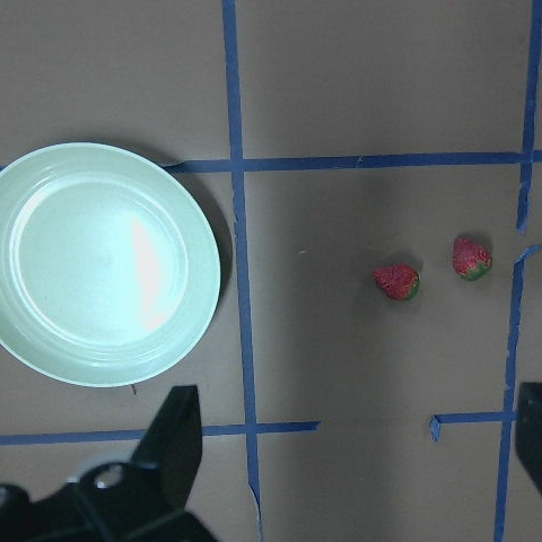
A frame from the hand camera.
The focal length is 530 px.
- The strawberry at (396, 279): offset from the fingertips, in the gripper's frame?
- right by 4.5 cm, down by 2.6 cm, forward by 27.1 cm
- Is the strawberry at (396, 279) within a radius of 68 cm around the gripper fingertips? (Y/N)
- Y
